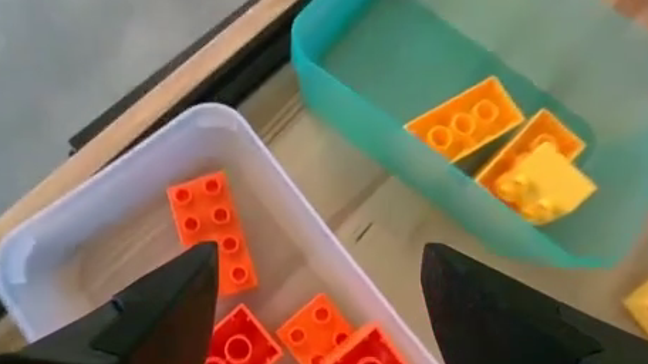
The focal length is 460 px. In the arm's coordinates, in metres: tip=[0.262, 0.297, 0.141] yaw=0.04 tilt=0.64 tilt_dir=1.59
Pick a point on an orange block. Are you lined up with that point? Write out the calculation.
Orange block: pixel (316, 330)
Going straight down, the gripper lands at: (300, 299)
Error right in the picture ≈ 0.006 m
Error up in the picture ≈ -0.016 m
Picture right, in the arm's axes = (cos(yaw), sin(yaw)) = (cos(0.04), sin(0.04)) = (0.999, 0.040)
Picture up, in the arm's axes = (-sin(yaw), cos(yaw)) = (-0.040, 0.999)
Move = error right × picture right + error up × picture up = 0.006 × (0.999, 0.040) + (-0.016) × (-0.040, 0.999) = (0.007, -0.016) m
Target = tip + move = (0.262, 0.297) + (0.007, -0.016) = (0.269, 0.281) m
Length of the move = √(0.007² + (-0.016)²) = 0.017 m
Lined up (within 0.02 m)? 0.017 < 0.02, so yes
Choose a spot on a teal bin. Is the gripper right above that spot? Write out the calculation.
Teal bin: pixel (442, 12)
Going straight down, the gripper lands at: (300, 299)
Error right in the picture ≈ 0.095 m
Error up in the picture ≈ 0.182 m
Picture right, in the arm's axes = (cos(yaw), sin(yaw)) = (cos(0.04), sin(0.04)) = (0.999, 0.040)
Picture up, in the arm's axes = (-sin(yaw), cos(yaw)) = (-0.040, 0.999)
Move = error right × picture right + error up × picture up = 0.095 × (0.999, 0.040) + 0.182 × (-0.040, 0.999) = (0.088, 0.186) m
Target = tip + move = (0.262, 0.297) + (0.088, 0.186) = (0.350, 0.483) m
Length of the move = √(0.088² + 0.186²) = 0.206 m
Lined up (within 0.02 m)? 0.206 ≥ 0.02, so no
